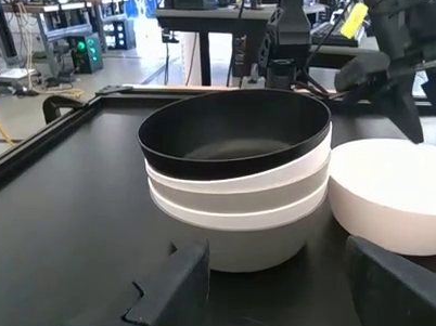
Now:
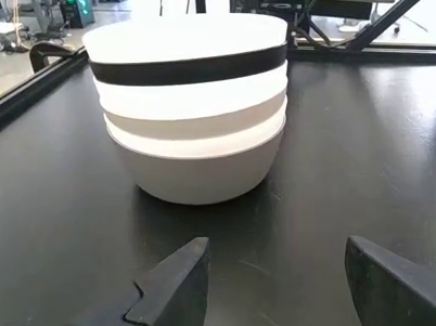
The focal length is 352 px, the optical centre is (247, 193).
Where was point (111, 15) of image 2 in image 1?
[119, 61]
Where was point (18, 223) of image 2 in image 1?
[28, 274]
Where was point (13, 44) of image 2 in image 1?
[24, 89]
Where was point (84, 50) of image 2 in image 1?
[94, 102]
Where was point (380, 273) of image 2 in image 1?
on the gripper
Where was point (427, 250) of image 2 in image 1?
hidden
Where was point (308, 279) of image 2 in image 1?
out of view
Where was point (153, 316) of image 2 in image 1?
on the gripper
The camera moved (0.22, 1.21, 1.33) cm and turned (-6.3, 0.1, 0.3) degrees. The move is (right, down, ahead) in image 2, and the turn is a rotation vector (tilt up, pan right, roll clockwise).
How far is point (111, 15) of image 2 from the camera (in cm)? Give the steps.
Same point in image 1: (119, 61)
Lens distortion: small
Corrected for the turn = (119, 61) rotated by (6.3, -0.1, -0.3) degrees = (111, 15)
Disparity in x = 111 - 111 = 0 px, too small to triangulate
Depth by eye ≈ 460.0 cm
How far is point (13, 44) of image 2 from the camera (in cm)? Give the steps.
Same point in image 1: (24, 89)
Lens distortion: small
Corrected for the turn = (24, 89) rotated by (6.3, -0.1, -0.3) degrees = (14, 46)
Disparity in y = 46 - 44 = 2 px, too small to triangulate
Depth by eye ≈ 368.6 cm
